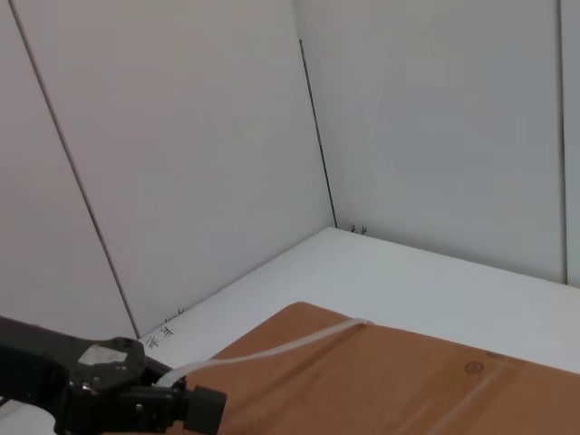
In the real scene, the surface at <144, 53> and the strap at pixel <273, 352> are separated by eighteen inches, point to point.
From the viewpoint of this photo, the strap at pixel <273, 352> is twenty-seven inches away.
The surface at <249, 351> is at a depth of twenty-seven inches.
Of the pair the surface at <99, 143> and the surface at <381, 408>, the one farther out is the surface at <99, 143>.
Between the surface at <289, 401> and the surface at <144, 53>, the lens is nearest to the surface at <289, 401>.
